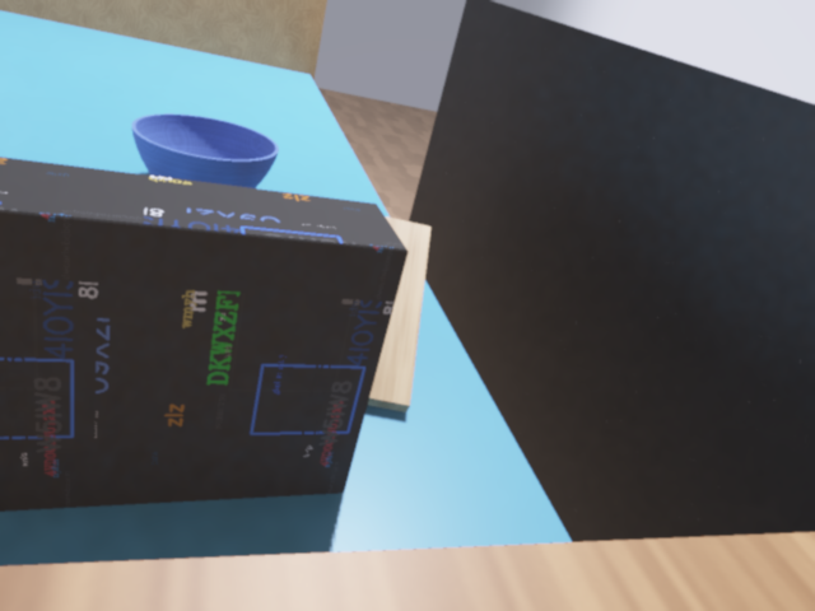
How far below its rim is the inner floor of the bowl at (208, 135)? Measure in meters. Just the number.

0.07

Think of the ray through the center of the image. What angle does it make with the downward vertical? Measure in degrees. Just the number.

63

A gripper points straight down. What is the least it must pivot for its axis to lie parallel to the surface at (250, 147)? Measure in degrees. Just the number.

20

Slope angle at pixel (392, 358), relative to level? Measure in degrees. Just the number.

30

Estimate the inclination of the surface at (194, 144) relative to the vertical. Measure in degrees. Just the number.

26

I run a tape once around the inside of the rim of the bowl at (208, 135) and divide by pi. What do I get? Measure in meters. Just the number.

0.15

